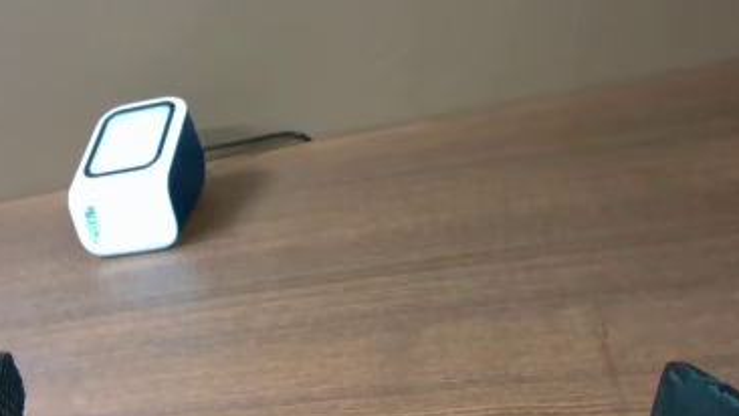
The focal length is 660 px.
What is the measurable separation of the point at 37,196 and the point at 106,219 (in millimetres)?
223

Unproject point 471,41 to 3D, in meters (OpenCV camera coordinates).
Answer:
(0.091, -0.151, 0.585)

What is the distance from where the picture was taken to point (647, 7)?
1.847ft

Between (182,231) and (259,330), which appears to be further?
(182,231)

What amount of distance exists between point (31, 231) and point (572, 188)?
0.486m

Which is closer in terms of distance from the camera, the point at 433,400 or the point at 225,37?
the point at 433,400

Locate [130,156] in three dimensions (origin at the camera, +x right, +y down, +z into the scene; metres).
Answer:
(-0.195, -0.042, 0.522)

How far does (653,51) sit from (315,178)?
0.320 meters

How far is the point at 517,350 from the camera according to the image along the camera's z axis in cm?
35.0

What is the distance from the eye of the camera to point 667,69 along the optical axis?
59.3 cm

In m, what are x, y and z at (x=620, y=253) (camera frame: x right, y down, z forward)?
(0.148, 0.026, 0.398)

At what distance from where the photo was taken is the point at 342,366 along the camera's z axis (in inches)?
14.47

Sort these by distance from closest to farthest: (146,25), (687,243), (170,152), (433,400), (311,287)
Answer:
(433,400) < (687,243) < (311,287) < (170,152) < (146,25)

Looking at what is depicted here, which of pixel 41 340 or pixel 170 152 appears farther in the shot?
pixel 170 152

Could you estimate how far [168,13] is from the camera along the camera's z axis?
1.902 ft

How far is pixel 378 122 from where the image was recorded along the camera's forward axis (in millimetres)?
632

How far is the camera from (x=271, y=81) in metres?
0.613

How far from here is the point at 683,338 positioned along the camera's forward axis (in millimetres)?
333

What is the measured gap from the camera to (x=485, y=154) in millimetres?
538

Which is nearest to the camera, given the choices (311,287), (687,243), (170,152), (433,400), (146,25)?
(433,400)

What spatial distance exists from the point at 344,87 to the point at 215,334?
28.6cm

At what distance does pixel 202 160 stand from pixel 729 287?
42.5cm

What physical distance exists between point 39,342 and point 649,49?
0.548m
